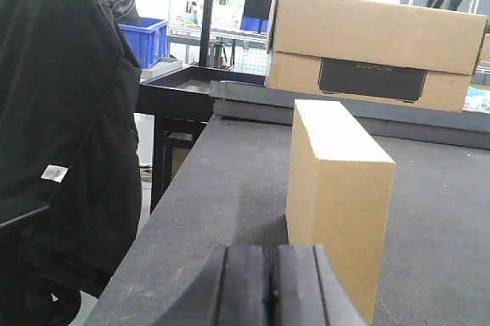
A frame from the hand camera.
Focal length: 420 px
Which side, left or right, should the arm veer to deliberately nudge the large cardboard carton at <399, 54>?
Answer: right
Which half of the picture (left or right) would you mask so that the large cardboard carton at <399, 54> disappears?
Answer: right
